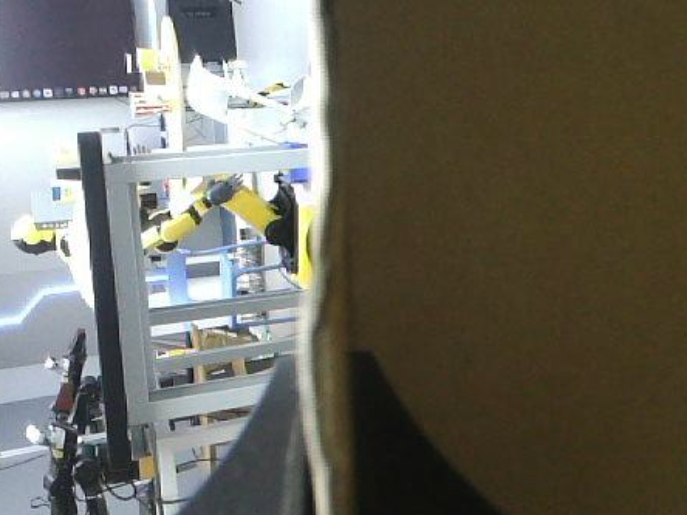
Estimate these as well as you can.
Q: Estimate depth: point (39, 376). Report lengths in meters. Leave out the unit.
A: 5.09
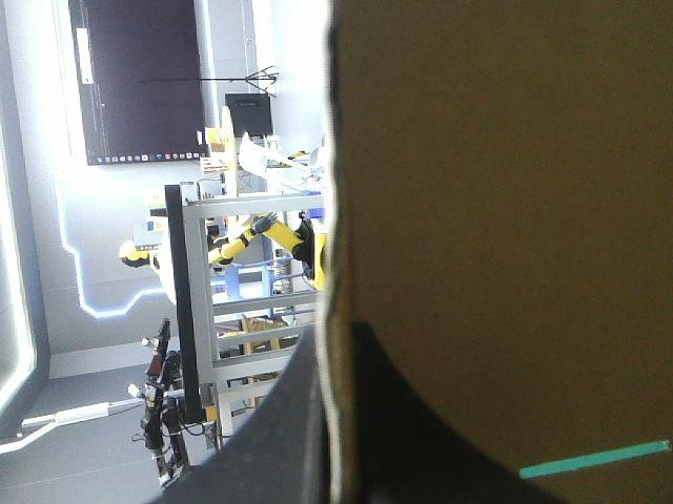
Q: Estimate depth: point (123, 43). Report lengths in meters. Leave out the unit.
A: 4.66
